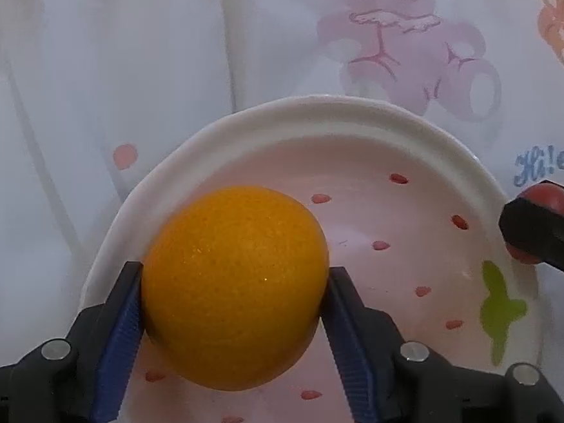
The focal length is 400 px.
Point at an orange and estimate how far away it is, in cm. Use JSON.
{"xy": [236, 271], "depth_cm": 9.2}
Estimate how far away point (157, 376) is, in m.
0.134
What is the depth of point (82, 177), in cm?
14.6
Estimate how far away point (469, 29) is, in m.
0.196
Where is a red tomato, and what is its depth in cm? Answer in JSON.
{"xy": [548, 195], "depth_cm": 12.3}
